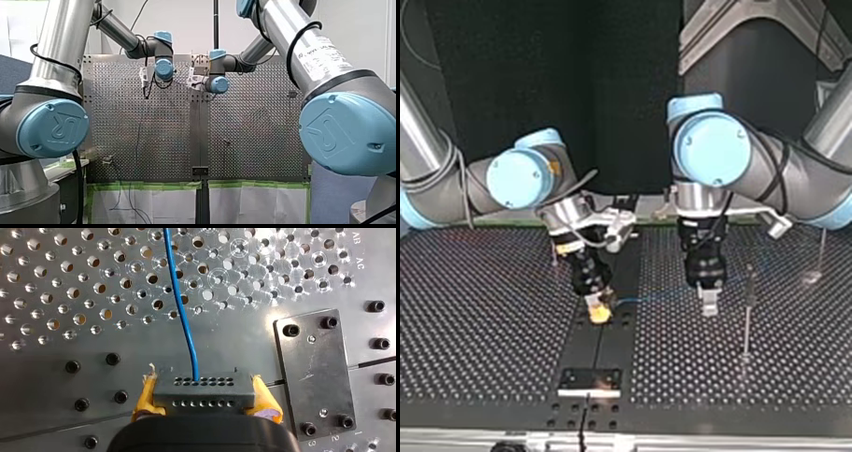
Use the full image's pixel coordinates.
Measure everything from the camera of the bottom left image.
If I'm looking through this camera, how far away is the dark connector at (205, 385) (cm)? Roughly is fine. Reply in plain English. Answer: The dark connector at (205, 385) is at a depth of 12 cm.
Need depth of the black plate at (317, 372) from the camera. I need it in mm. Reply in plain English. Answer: The estimated depth of the black plate at (317, 372) from the camera is 224 mm.
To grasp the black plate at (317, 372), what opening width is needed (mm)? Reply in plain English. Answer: Edge to edge, the black plate at (317, 372) spans 50 mm.
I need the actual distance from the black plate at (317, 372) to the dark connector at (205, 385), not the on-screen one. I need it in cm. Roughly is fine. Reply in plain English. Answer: The real-world distance between the black plate at (317, 372) and the dark connector at (205, 385) is approximately 14 cm.
